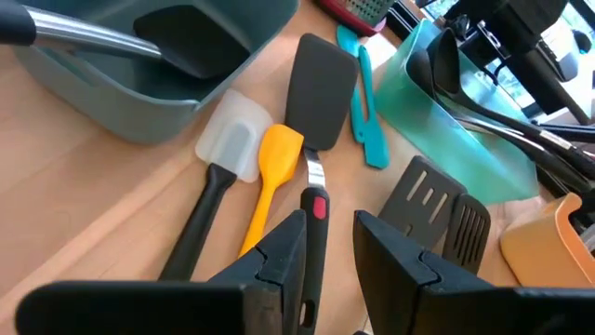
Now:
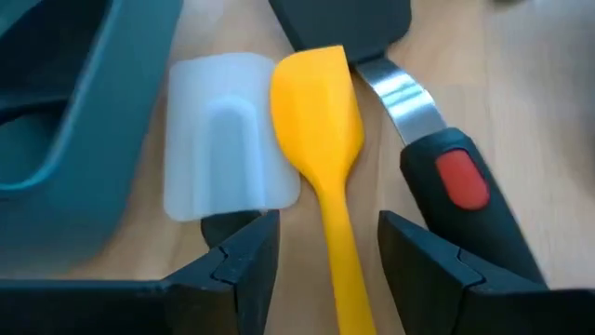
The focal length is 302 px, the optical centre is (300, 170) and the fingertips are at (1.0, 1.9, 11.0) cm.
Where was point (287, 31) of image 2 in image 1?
[286, 113]
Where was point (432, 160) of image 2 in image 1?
[314, 196]
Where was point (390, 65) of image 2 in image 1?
[317, 158]
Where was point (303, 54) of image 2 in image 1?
[287, 128]
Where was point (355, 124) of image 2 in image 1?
[292, 170]
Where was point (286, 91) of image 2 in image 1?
[272, 137]
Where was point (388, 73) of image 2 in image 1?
[314, 160]
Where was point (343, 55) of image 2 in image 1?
[302, 141]
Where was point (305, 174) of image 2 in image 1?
[262, 174]
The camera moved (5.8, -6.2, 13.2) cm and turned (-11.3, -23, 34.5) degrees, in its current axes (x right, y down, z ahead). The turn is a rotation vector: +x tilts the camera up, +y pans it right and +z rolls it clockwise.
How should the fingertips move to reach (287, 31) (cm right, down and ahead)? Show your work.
Same point in image 1: (286, 113)
Lens distortion: small
Without the rotation = (286, 113) rotated by (11.3, 23, -34.5) degrees = (354, 30)
Shift in x = 354 − 287 = 67 px
Pixels from centre = 354 − 300 = 54 px
Depth = (focal length × move right − pixels from centre × move ahead) / shift = (302 × 5.8 − 54 × 13.2) / 67 = (1751.6 − 712.8) / 67 = 1038.8 / 67 = 15.5 cm
Right of the camera = (x − centre x) × depth / focal length = (287 − 300) × 15.5 / 302 = -0.7 cm
Down from the camera = (y − centre y) × depth / focal length = (31 − 170) × 15.5 / 302 = -7.1 cm
Offset = (right, down, depth) − fingertips = (-0.7, -7.1, 15.5) − (1.0, 1.9, 11.0) = (-1.7, -9.0, 4.5) cm
Is that point where the fingertips would close? no
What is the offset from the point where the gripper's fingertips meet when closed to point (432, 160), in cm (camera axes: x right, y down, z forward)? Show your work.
Same point in image 1: (314, 196)
Lens distortion: small
Without the rotation = (314, 196) rotated by (11.3, 23, -34.5) degrees = (433, 86)
Shift in y = 86 − 160 = -74 px
Pixels from centre = 86 − 170 = -84 px
Depth = (focal length × move down − pixels from centre × move ahead) / shift = (302 × (-6.2) − (-84) × 13.2) / (-74) = (-1872.4 − (-1108.8)) / (-74) = -763.6 / (-74) = 10.3 cm
Right of the camera = (x − centre x) × depth / focal length = (432 − 300) × 10.3 / 302 = 4.5 cm
Down from the camera = (y − centre y) × depth / focal length = (160 − 170) × 10.3 / 302 = -0.3 cm
Offset = (right, down, depth) − fingertips = (4.5, -0.3, 10.3) − (1.0, 1.9, 11.0) = (3.5, -2.2, -0.7) cm
Is that point where the fingertips would close? no
